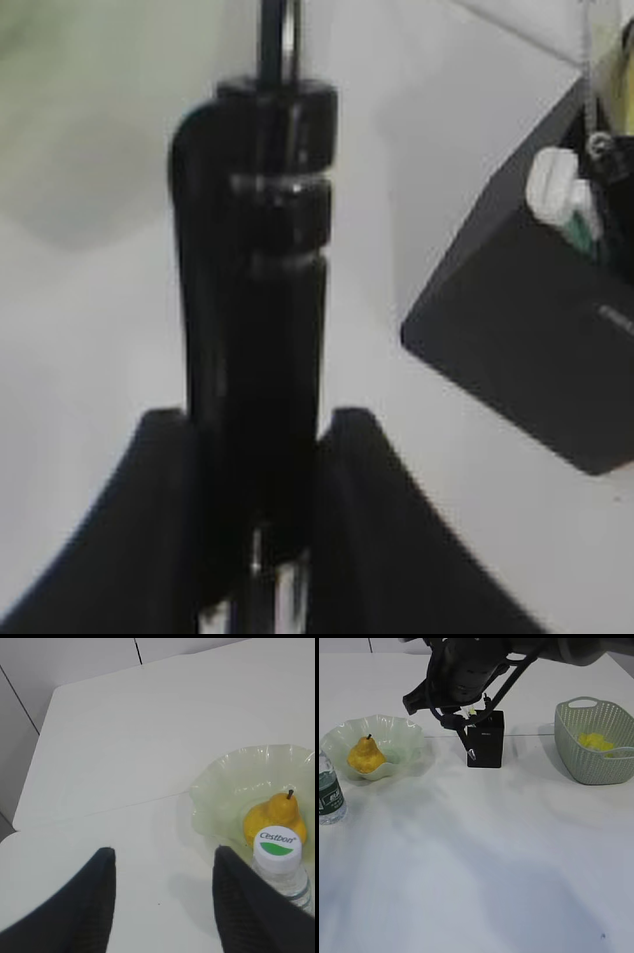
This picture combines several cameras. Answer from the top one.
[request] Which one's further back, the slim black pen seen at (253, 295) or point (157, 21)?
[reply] point (157, 21)
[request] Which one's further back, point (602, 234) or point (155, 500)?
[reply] point (602, 234)
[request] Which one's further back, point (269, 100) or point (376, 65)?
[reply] point (376, 65)
